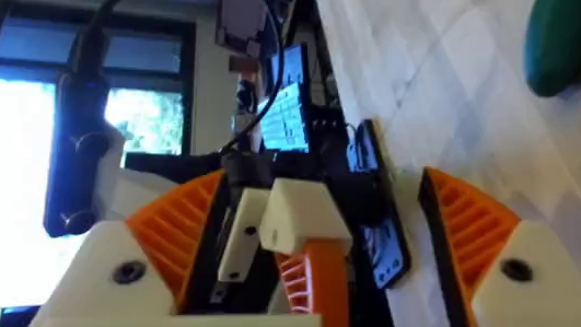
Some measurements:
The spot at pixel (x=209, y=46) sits 129.9 inches from the camera.
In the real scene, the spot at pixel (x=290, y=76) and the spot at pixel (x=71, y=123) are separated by 24.5 inches, point to point.
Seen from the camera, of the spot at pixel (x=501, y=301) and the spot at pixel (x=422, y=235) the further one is the spot at pixel (x=422, y=235).
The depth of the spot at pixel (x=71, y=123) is 10.7 inches.
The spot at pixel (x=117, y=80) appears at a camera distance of 121.1 inches.
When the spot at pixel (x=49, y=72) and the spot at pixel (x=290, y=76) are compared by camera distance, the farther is the spot at pixel (x=49, y=72).
